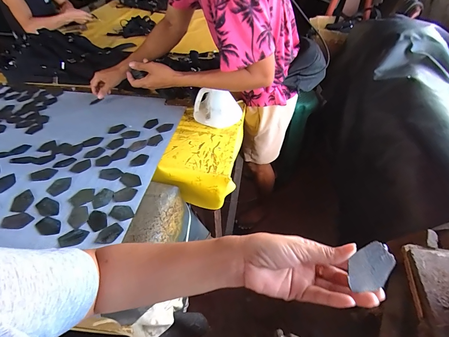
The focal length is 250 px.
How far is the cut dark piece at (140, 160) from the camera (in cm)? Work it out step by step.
Edge pixels: (131, 166), (147, 155)
Real size ~ 5.2 cm
Size in the image = sqrt((147 - 131)**2 + (166 - 155)**2) = 19 px
Depth = focal length * real size / size in the image = 250 * 5.2 / 19 = 68.4 cm
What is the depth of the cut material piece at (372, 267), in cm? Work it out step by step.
Edge pixels: (373, 241), (373, 291)
Real size ~ 5.1 cm
Size in the image = 291 - 241 = 50 px
Depth = focal length * real size / size in the image = 250 * 5.1 / 50 = 25.5 cm
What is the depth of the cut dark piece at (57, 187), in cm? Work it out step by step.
Edge pixels: (47, 192), (71, 178)
Real size ~ 6.5 cm
Size in the image = sqrt((71 - 47)**2 + (192 - 178)**2) = 28 px
Depth = focal length * real size / size in the image = 250 * 6.5 / 28 = 58.0 cm
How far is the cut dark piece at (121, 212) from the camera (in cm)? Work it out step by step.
Edge pixels: (108, 214), (134, 214)
Real size ~ 5.7 cm
Size in the image = 134 - 108 = 26 px
Depth = focal length * real size / size in the image = 250 * 5.7 / 26 = 54.8 cm
